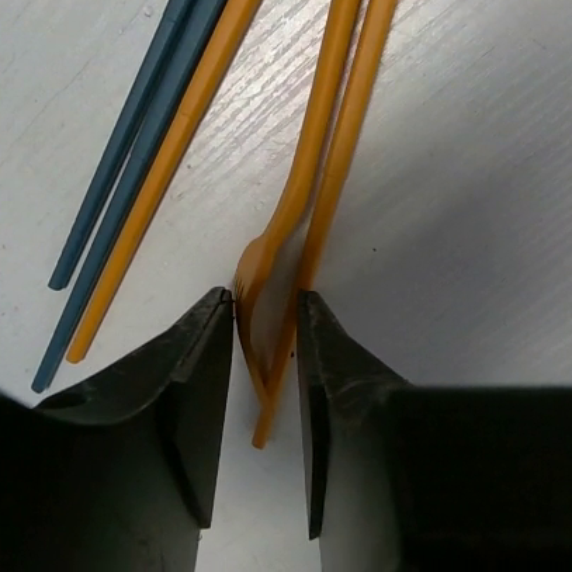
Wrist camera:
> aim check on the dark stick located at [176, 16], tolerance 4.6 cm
no
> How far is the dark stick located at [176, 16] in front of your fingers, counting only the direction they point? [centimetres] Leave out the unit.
4.8
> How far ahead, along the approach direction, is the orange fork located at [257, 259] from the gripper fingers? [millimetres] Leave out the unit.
9
